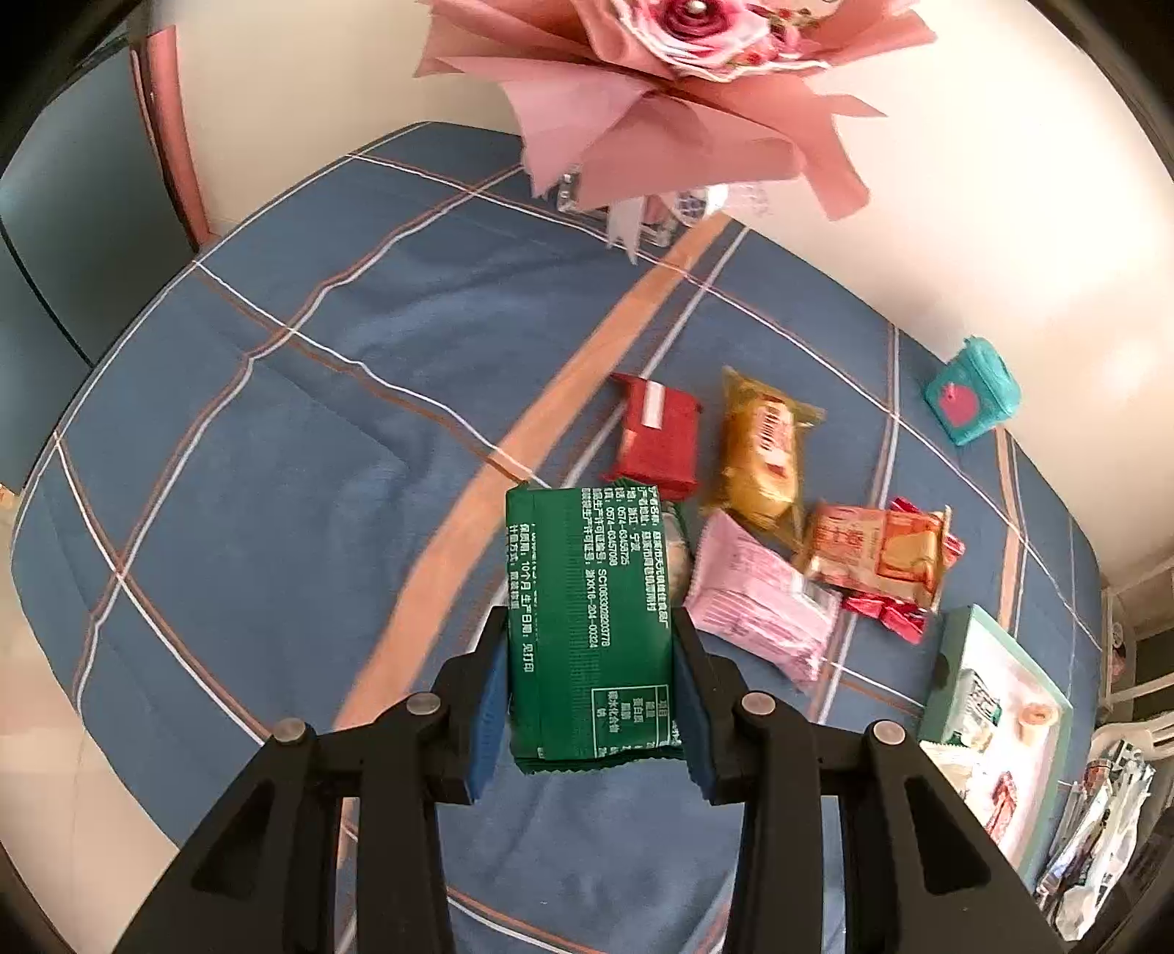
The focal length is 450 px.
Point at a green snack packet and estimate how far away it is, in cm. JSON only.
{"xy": [590, 624], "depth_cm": 10.1}
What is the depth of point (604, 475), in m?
0.25
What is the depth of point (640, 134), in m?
0.21
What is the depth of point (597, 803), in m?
0.18
